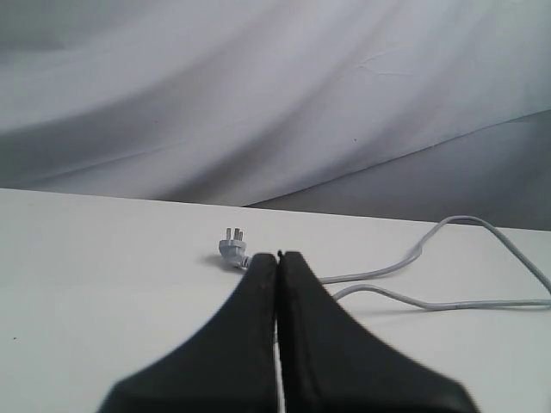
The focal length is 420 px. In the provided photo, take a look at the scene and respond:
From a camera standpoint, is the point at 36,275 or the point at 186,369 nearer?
the point at 186,369

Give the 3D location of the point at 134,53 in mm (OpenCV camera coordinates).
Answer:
(-270, -260, 830)

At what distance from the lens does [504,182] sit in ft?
3.259

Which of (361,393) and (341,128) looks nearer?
(361,393)

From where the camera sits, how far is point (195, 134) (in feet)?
2.912

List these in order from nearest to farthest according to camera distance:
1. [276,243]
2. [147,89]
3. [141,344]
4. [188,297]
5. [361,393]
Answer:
[361,393], [141,344], [188,297], [276,243], [147,89]

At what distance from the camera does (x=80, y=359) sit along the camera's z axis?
384 mm

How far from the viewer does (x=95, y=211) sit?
26.15 inches

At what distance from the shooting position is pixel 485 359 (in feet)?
1.382

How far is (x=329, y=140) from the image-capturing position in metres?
0.919

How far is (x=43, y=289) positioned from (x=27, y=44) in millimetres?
554

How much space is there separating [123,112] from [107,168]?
0.127 meters

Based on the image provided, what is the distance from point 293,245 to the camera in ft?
1.986

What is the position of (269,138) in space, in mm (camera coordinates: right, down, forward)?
(-10, -106, 904)

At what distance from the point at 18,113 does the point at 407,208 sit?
33.61 inches

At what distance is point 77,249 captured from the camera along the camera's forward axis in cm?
55.5

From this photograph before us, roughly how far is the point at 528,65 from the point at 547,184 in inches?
11.47

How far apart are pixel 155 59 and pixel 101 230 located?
0.385 m

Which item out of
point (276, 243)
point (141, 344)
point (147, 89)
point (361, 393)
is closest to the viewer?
point (361, 393)

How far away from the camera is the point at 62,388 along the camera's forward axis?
0.353 m

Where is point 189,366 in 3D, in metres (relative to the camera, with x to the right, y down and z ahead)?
(-0.012, 0.026, 0.062)

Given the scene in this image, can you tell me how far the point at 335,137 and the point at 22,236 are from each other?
60.7 centimetres

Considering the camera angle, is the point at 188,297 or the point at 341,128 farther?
the point at 341,128
